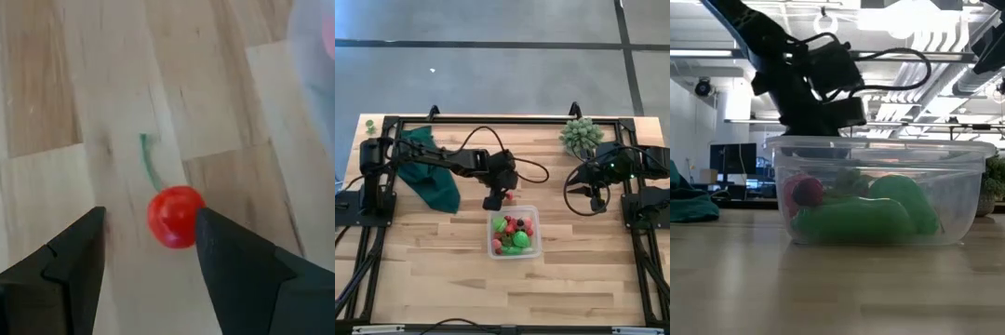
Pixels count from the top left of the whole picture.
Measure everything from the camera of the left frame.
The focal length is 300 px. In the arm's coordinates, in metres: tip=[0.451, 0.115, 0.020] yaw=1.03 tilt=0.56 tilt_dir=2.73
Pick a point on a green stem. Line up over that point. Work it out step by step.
Green stem: pixel (148, 163)
Going straight down, the gripper lands at: (156, 223)
Error right in the image ≈ -0.004 m
Error up in the image ≈ 0.029 m
Image right, in the arm's axes = (cos(yaw), sin(yaw)) = (cos(1.03), sin(1.03)) = (0.515, 0.857)
Image up, in the arm's axes = (-sin(yaw), cos(yaw)) = (-0.857, 0.515)
Move = error right × image right + error up × image up = -0.004 × (0.515, 0.857) + 0.029 × (-0.857, 0.515) = (-0.027, 0.012) m
Target = tip + move = (0.451, 0.115) + (-0.027, 0.012) = (0.424, 0.127) m
Length of the move = √((-0.027)² + 0.012²) = 0.030 m
Lined up to begin with (within 0.02 m)? 0.030 ≥ 0.02, so no
